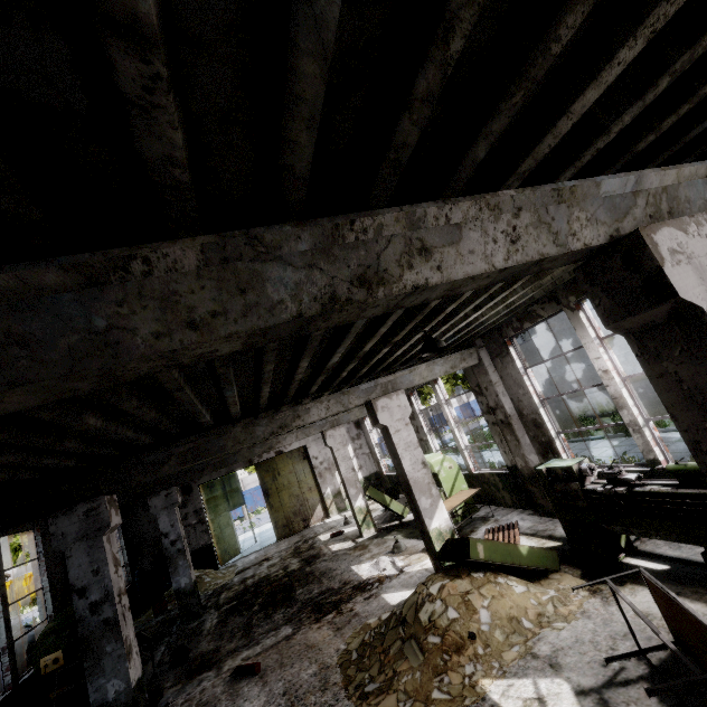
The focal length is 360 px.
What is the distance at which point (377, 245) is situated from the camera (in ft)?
6.14

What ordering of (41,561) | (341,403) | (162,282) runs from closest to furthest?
(162,282) < (341,403) < (41,561)

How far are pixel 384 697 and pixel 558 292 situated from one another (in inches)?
278

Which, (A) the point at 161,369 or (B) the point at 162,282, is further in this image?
(A) the point at 161,369

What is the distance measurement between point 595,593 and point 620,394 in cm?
320

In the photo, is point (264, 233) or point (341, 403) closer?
point (264, 233)

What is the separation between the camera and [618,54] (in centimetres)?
166

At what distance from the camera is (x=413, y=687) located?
4.70 meters

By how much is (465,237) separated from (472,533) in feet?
30.4

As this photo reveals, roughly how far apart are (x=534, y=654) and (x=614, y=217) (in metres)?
5.23

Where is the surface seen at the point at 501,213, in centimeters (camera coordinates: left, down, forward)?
(-89, -85, 216)

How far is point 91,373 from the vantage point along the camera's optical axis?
4.80ft

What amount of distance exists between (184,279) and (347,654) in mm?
7106

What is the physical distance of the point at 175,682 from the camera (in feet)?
24.4

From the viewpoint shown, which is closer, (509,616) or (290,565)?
(509,616)

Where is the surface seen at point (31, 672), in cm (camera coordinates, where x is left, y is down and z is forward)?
(741, 735, 824)

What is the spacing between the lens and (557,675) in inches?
163

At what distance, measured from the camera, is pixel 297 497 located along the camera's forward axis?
18.5 meters

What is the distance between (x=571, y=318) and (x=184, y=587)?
12753mm

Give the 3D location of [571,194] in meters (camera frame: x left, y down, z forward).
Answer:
(-1.42, -1.04, 2.33)

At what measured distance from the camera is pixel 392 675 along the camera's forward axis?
5.08m

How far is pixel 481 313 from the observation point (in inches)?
262

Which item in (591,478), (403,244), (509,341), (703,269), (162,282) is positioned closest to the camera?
(162,282)
